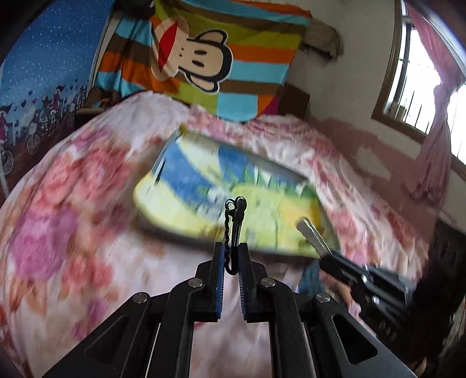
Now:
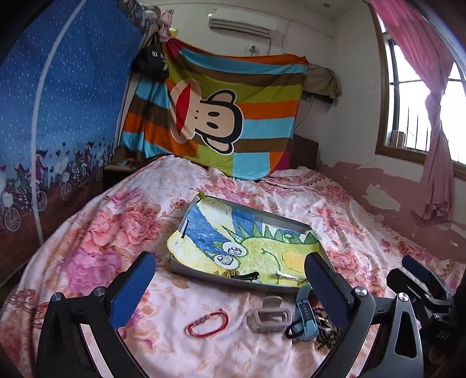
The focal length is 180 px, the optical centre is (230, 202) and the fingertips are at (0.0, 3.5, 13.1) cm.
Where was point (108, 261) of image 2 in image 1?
[62, 225]
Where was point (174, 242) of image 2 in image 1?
[146, 188]
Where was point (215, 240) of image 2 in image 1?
[199, 185]
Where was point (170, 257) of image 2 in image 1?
[140, 210]
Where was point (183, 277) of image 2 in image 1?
[159, 238]
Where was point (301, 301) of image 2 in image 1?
[311, 272]
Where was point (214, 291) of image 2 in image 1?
[201, 258]
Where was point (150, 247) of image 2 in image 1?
[115, 197]
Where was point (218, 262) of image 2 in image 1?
[203, 214]
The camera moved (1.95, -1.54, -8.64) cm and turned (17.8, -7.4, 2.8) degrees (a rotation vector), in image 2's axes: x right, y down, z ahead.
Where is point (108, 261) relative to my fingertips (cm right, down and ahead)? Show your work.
In image 1: (62, 225)
Lens distortion: too large to triangulate
Estimated depth: about 24.1 cm
Right of the camera: about -20.6 cm
Down from the camera: about 10.0 cm
Offset = (right, down, depth) - fingertips = (-20.6, 10.0, 24.1) - (0.0, 3.5, 13.1) = (-20.6, 6.5, 11.0) cm
Would closing now pinch that exact spot? no
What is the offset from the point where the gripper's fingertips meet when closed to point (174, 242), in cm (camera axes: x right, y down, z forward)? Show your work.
In image 1: (146, 188)
Lens distortion: small
Corrected for the turn = (146, 188) rotated by (-17.8, 7.4, -2.8) degrees = (172, 248)
Shift in y = 248 - 242 = 6 px, too small to triangulate
Estimated depth: about 30.3 cm
Right of the camera: about -9.8 cm
Down from the camera: about 7.0 cm
Offset = (right, down, depth) - fingertips = (-9.8, 7.0, 30.3) - (0.0, 3.5, 13.1) = (-9.8, 3.5, 17.2) cm
Would closing now pinch that exact spot? no
